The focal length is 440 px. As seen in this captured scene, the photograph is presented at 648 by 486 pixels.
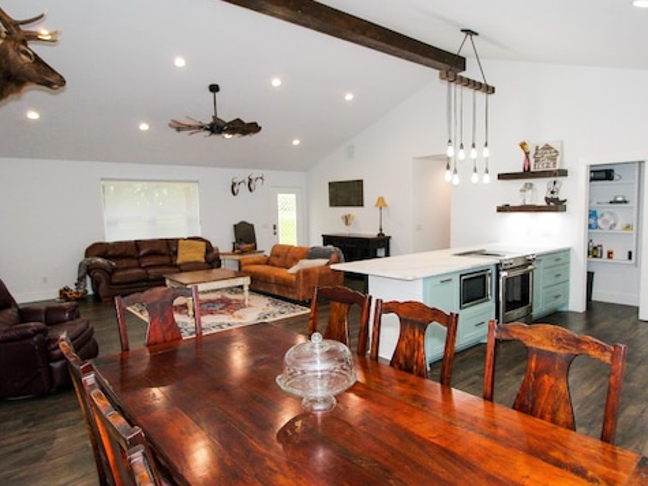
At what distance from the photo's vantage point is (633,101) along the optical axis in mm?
5158

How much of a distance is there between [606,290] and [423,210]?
3.40 m

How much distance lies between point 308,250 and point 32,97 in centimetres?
435

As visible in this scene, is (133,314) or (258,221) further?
(258,221)

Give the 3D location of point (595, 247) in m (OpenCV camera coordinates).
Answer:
(4.00, 0.07, 6.22)

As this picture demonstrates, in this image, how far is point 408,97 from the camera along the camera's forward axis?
794 cm

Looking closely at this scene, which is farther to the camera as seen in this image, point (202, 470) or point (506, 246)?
point (506, 246)

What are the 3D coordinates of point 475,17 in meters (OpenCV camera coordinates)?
(1.48, -2.21, 4.20)

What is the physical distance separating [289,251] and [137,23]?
13.2 feet

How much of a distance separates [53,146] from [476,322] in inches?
272

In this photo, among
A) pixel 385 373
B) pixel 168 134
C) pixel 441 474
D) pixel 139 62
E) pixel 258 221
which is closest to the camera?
pixel 441 474

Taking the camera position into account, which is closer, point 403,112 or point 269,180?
point 403,112

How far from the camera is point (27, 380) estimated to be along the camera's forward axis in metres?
3.58

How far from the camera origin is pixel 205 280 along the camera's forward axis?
6374 millimetres

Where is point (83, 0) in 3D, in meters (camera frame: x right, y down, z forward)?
(-2.38, -2.41, 4.48)

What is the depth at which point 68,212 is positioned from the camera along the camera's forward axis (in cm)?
779

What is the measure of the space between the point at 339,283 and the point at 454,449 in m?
6.03

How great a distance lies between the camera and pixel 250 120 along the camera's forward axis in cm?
759

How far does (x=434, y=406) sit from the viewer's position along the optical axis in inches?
61.7

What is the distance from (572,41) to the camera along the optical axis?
4353mm

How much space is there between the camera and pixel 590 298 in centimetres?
614

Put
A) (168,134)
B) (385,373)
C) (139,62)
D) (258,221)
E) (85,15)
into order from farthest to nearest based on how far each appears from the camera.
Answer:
(258,221)
(168,134)
(139,62)
(85,15)
(385,373)

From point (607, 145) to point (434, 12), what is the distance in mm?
2965
